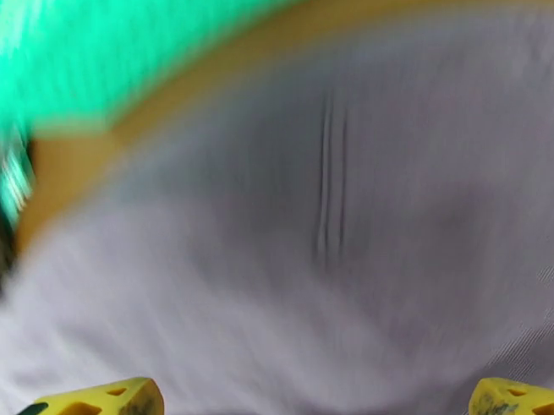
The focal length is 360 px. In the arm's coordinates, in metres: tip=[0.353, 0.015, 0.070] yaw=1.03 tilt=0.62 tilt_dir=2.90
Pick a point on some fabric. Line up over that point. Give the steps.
Fabric: at (421, 210)
Where the gripper would land: (363, 344)
Error right in the image ≈ 0.026 m
Error up in the image ≈ 0.058 m
Image right, in the arm's axes = (cos(yaw), sin(yaw)) = (cos(1.03), sin(1.03)) = (0.515, 0.857)
Image up, in the arm's axes = (-sin(yaw), cos(yaw)) = (-0.857, 0.515)
Move = error right × image right + error up × image up = 0.026 × (0.515, 0.857) + 0.058 × (-0.857, 0.515) = (-0.036, 0.052) m
Target = tip + move = (0.353, 0.015) + (-0.036, 0.052) = (0.317, 0.067) m
Length of the move = √((-0.036)² + 0.052²) = 0.063 m
Already lined up (within 0.02 m)? 0.063 ≥ 0.02, so no
